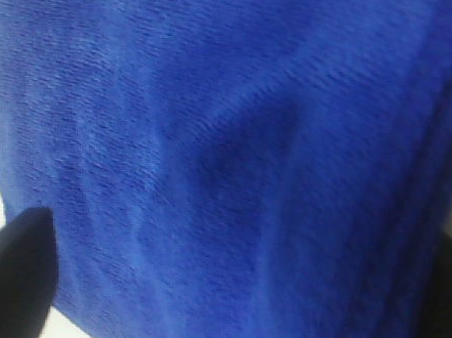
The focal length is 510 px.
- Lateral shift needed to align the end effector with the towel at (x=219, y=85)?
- 0.2cm to the right
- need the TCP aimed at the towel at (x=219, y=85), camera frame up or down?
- up
